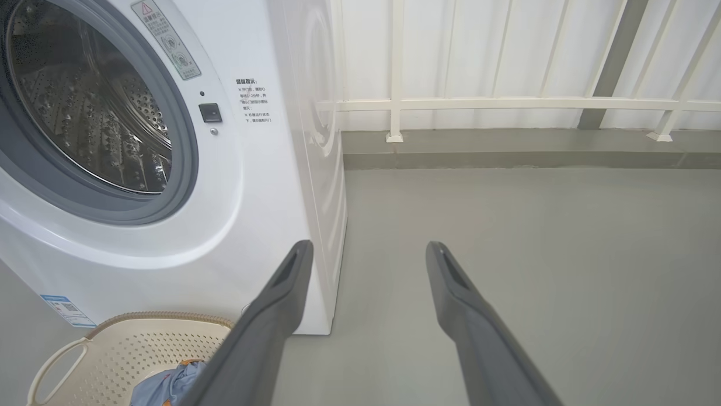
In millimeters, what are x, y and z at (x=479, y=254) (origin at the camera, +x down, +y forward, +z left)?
(139, 764, -317)

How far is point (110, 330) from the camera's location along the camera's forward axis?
1.543 feet

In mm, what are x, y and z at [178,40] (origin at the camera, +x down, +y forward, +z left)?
(-167, 302, 187)

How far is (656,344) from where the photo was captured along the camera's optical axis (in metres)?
0.525

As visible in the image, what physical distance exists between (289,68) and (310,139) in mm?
115

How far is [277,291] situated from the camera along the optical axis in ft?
0.261

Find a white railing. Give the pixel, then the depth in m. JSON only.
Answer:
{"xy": [514, 103], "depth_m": 1.180}

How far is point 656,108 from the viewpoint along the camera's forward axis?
1.111 metres

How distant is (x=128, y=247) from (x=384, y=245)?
57.2cm

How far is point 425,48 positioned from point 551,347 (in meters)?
1.090

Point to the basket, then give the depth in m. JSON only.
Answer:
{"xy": [123, 349], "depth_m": 0.492}

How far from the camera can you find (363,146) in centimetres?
124.9

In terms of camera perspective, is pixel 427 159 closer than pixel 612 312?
No

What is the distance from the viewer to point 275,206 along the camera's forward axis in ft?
1.267

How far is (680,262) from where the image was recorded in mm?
696

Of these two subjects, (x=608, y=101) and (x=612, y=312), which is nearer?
(x=612, y=312)

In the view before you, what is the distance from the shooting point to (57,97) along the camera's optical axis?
1.576 feet

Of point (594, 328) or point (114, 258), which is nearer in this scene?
point (114, 258)

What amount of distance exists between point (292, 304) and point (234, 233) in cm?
37.3
